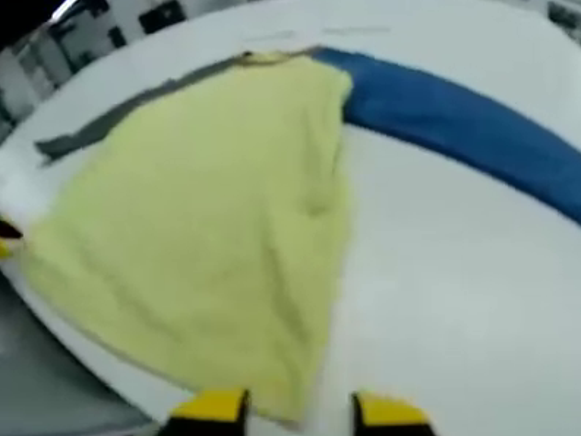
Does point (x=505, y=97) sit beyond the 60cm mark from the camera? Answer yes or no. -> no
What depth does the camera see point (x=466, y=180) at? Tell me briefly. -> The camera sees point (x=466, y=180) at a depth of 18.7cm.
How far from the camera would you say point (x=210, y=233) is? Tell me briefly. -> Looking through the camera, point (x=210, y=233) is about 20.4cm away.
